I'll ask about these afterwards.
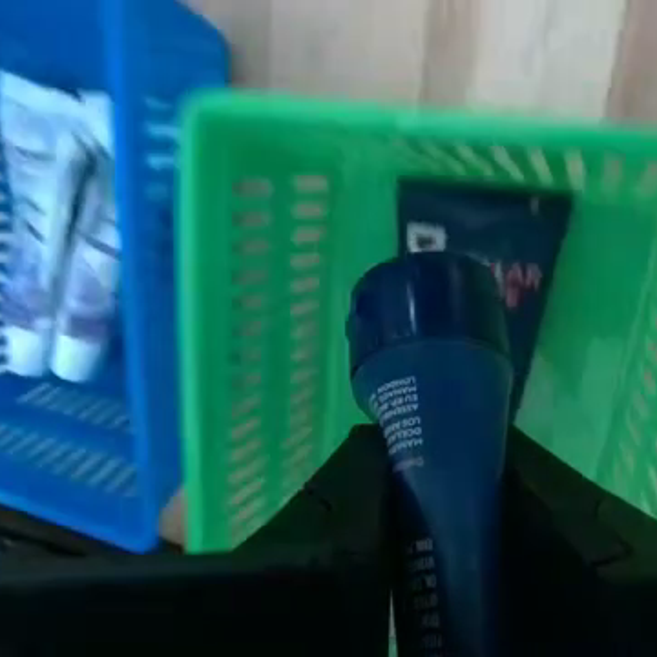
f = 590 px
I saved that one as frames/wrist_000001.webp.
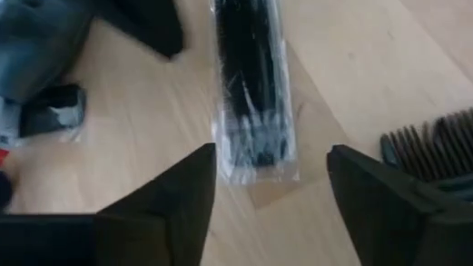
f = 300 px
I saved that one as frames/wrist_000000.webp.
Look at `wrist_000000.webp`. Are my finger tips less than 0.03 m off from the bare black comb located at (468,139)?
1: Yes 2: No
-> 2
